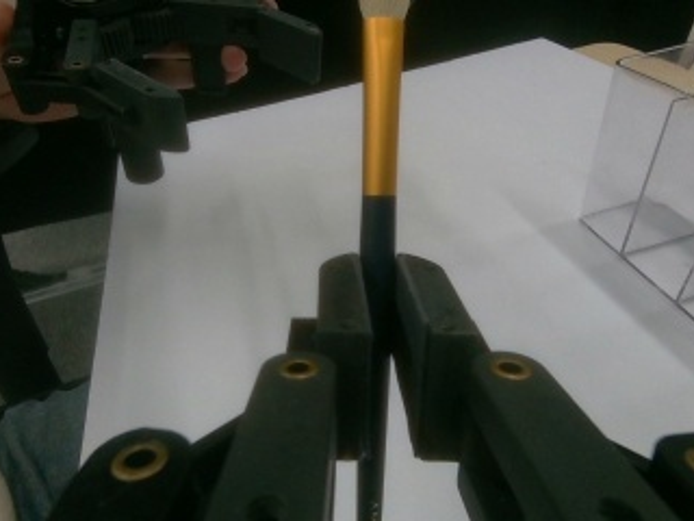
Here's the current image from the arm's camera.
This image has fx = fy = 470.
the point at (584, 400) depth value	213mm
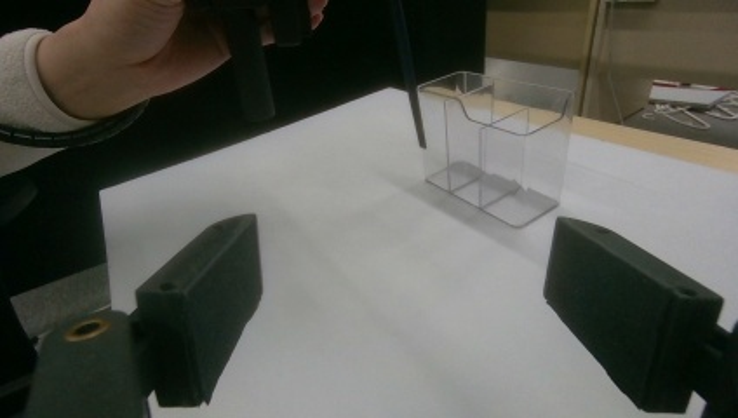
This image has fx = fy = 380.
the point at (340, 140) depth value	526mm
